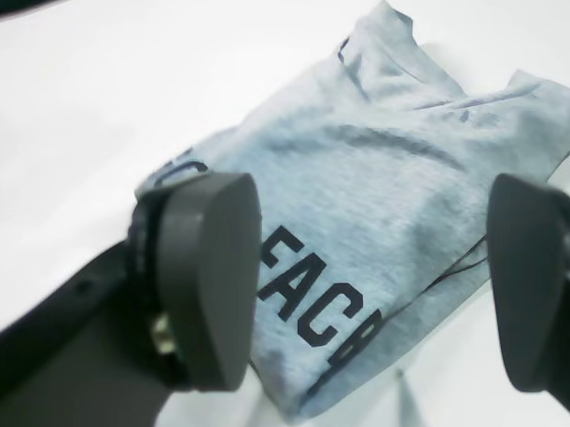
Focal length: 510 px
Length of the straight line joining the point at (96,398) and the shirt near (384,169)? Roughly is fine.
Approximately 20 centimetres.
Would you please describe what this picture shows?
A crumpled, folded light blue-grey garment or cloth with dark lettering lies on a white surface, with two dark gripper fingers in the foreground.
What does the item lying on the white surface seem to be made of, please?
It seems to be made of soft woven or knitted fabric.
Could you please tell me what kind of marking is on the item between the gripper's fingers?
It has dark block lettering printed on it, partly hidden by a fold.
